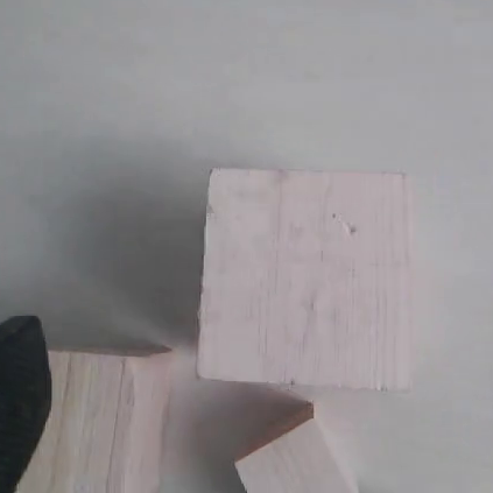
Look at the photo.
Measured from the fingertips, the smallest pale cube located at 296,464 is 0.15 metres away.
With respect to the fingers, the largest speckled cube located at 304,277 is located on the right.
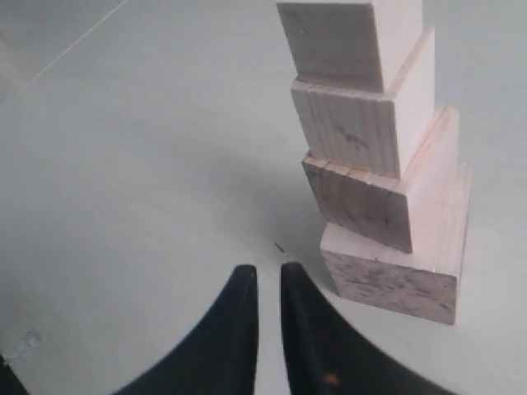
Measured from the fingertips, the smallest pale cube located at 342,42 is 0.09 metres away.
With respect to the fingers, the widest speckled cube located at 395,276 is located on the right.
